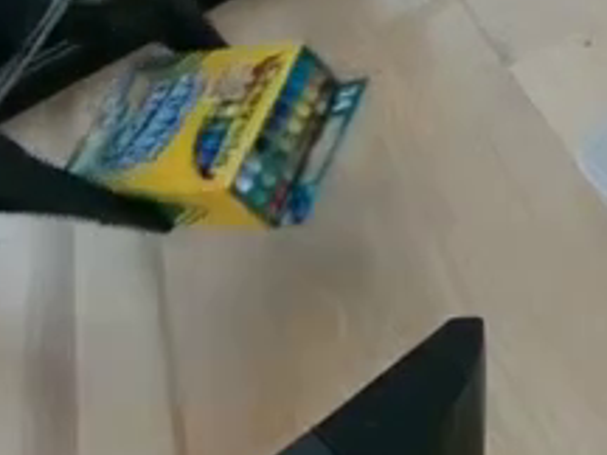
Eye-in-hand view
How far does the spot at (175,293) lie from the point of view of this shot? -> That's 43.4 centimetres.
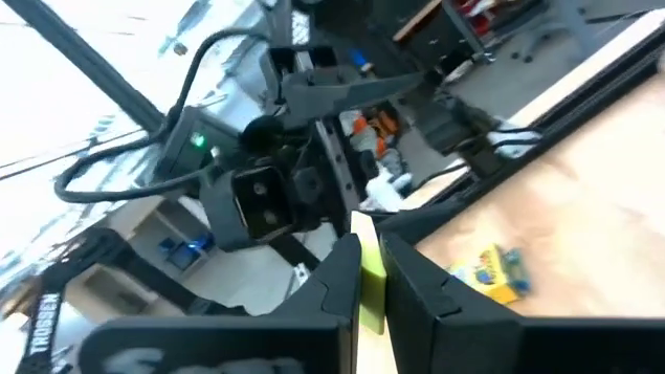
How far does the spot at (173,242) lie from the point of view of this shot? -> That's 426.6 centimetres.
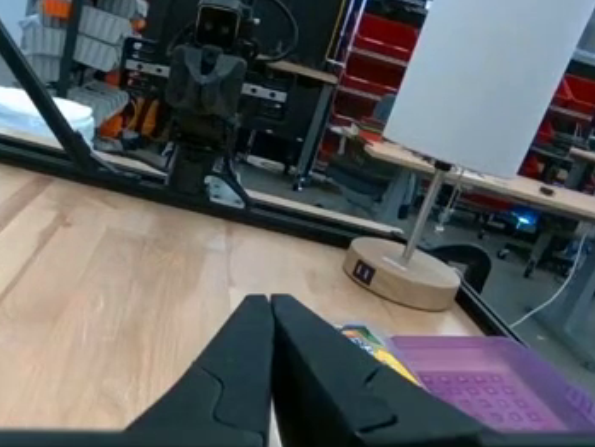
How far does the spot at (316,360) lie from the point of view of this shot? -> That's 7.8 centimetres.
